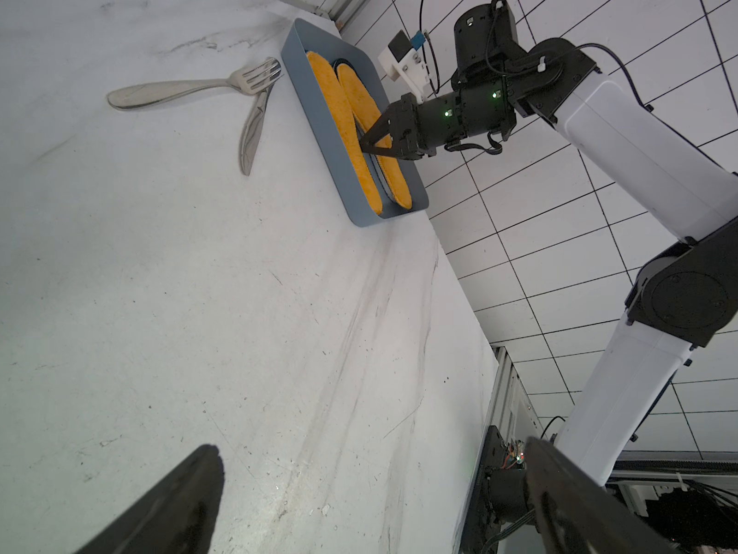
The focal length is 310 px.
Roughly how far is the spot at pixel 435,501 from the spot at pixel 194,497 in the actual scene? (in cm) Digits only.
39.7
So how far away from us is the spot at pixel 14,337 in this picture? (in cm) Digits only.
16.5
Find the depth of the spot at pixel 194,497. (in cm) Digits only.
8.0
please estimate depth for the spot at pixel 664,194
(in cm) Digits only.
28.0
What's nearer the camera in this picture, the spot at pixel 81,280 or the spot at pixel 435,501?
spot at pixel 81,280
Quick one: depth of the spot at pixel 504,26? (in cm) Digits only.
32.6
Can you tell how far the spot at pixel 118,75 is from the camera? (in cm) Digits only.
24.7
